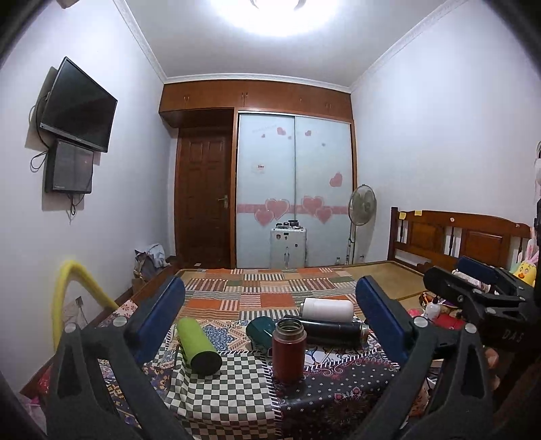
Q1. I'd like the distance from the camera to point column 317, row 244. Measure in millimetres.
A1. It's about 2490 mm away.

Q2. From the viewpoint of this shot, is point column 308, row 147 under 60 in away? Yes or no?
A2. no

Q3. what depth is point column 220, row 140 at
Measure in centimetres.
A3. I'd say 285.7 cm.

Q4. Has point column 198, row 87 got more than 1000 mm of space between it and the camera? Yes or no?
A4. yes

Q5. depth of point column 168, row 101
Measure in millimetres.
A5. The depth is 2122 mm.

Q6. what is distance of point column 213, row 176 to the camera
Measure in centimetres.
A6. Around 288.5 cm.

